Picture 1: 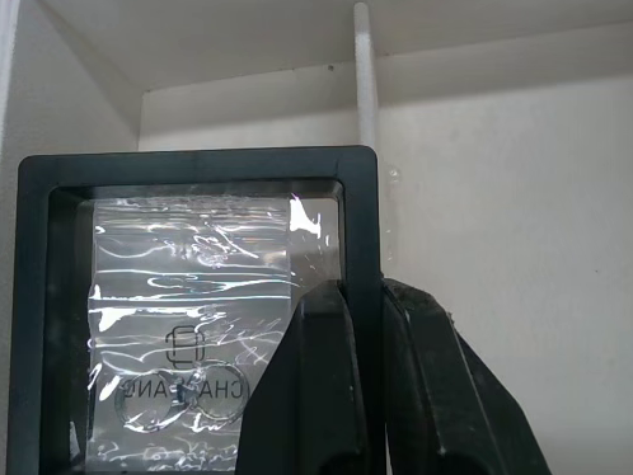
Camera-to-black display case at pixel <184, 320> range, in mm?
96 millimetres

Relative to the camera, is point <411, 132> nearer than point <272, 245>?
no

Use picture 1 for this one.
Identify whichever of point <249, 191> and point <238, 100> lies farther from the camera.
point <238, 100>

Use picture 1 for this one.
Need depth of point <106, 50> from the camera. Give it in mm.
138 millimetres

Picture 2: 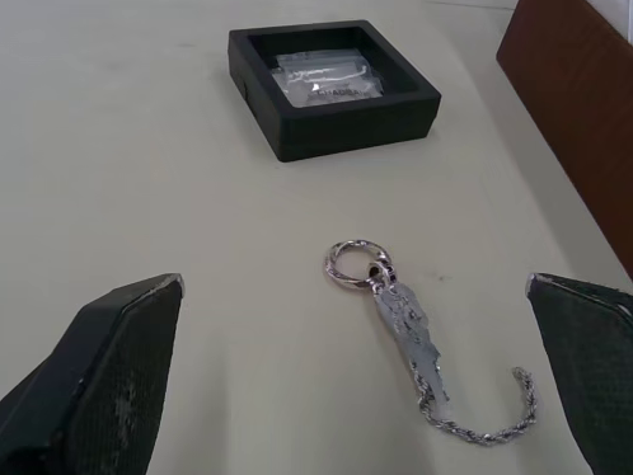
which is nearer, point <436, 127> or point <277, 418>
point <277, 418>

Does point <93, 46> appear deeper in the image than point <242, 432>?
yes

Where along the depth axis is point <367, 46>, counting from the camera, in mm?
230 millimetres

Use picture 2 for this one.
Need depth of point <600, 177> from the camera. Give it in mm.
183 millimetres

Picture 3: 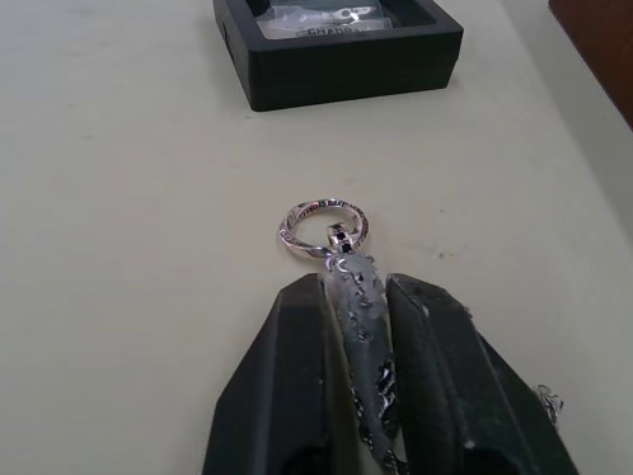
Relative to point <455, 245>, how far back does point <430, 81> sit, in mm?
45 millimetres

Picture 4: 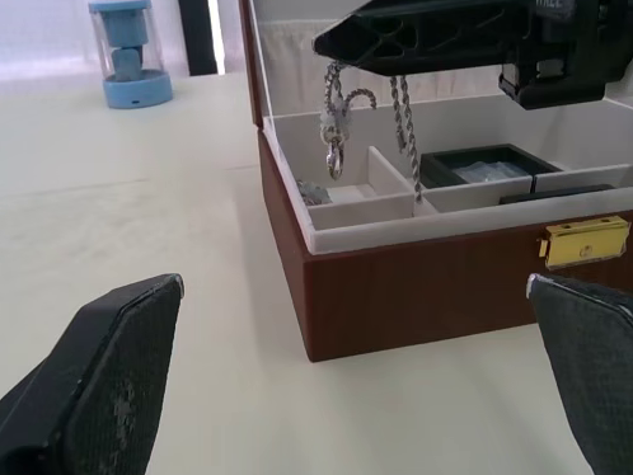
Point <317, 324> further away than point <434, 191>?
no

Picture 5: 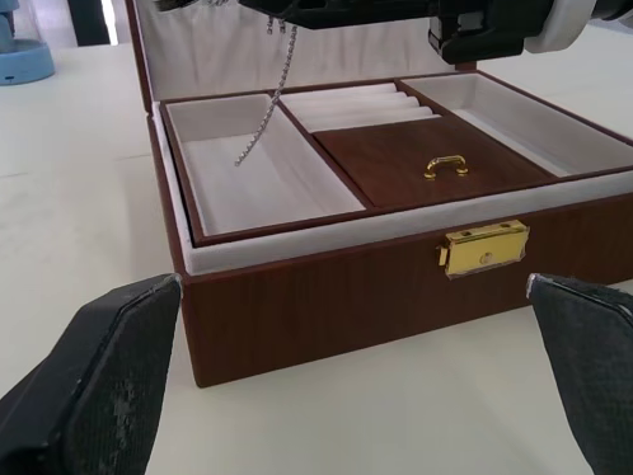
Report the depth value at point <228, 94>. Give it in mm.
301 millimetres

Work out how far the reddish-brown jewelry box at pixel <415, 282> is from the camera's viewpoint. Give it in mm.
195 millimetres

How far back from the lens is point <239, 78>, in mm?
321 millimetres

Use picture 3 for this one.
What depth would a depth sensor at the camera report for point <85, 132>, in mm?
140 millimetres

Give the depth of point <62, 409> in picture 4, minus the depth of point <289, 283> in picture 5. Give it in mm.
-116 millimetres

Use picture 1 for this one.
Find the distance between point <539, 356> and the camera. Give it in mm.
124 millimetres

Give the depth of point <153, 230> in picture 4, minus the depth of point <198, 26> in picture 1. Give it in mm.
180 millimetres

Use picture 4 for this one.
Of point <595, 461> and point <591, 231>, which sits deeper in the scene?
point <591, 231>

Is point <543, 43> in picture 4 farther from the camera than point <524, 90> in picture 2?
no

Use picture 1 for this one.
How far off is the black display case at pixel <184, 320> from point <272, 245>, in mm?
22 millimetres

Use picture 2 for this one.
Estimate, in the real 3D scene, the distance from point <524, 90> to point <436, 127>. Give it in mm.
56 millimetres

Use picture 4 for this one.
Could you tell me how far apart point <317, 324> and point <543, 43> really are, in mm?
125 millimetres

